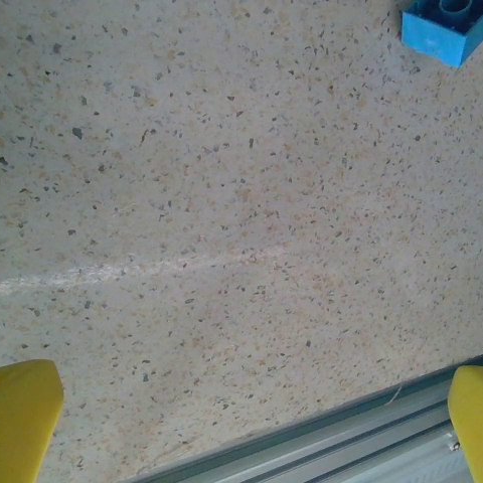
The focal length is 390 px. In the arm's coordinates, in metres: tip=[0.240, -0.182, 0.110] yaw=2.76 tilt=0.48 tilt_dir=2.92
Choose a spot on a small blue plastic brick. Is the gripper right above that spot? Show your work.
Small blue plastic brick: at (444, 29)
Where the gripper would land: (153, 240)
Error right in the image ~ 0.127 m
Error up in the image ~ 0.086 m
Image right, in the arm's axes = (cos(yaw), sin(yaw)) = (cos(2.76), sin(2.76)) = (-0.928, 0.372)
Image up, in the arm's axes = (-sin(yaw), cos(yaw)) = (-0.372, -0.928)
Move = error right * image right + error up * image up = 0.127 * (-0.928, 0.372) + 0.086 * (-0.372, -0.928) = (-0.150, -0.033) m
New position = tip + move = (0.240, -0.182) + (-0.150, -0.033) = (0.090, -0.215) m
Distance to move = sqrt((-0.150)**2 + (-0.033)**2) = 0.154 m
Lined up (within 0.02 m)? 0.154 >= 0.02, so no
